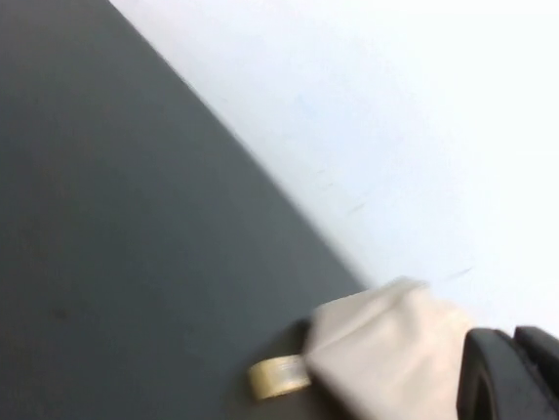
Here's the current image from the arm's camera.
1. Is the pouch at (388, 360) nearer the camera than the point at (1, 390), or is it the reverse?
the point at (1, 390)
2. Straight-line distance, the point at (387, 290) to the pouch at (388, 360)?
5.4 cm
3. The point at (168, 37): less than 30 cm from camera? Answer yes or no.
no
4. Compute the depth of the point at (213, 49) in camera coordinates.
58.9 cm
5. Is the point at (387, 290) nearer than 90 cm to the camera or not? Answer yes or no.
yes
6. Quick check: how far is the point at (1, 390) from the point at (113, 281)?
9.8 cm
